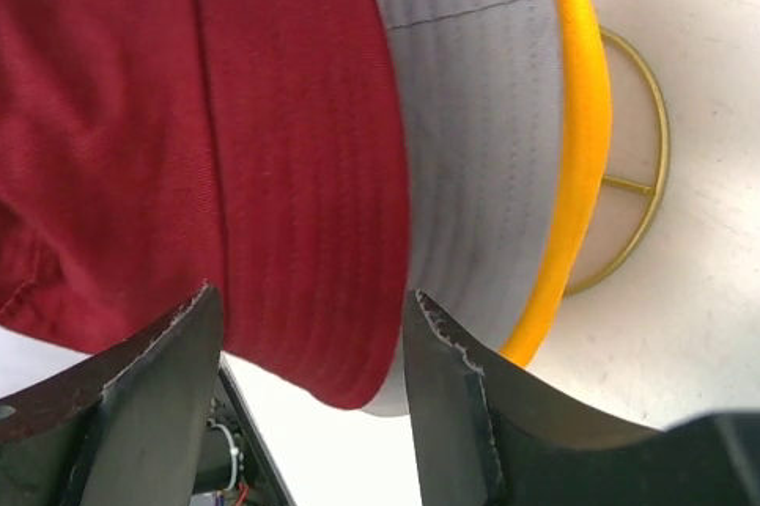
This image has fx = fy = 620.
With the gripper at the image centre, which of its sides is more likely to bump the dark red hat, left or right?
left
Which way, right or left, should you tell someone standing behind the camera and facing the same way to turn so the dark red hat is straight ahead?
left
